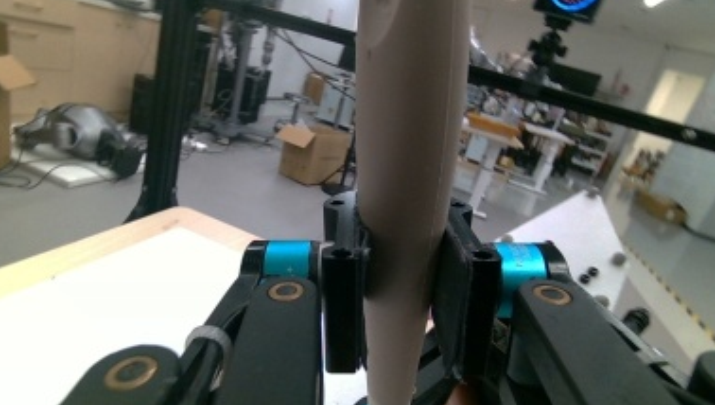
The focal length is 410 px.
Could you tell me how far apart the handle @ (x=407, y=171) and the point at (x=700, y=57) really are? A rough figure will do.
6.0 m
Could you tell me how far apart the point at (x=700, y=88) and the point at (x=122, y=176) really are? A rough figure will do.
5.7 m
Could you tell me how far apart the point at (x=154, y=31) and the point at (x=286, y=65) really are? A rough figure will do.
1.7 m
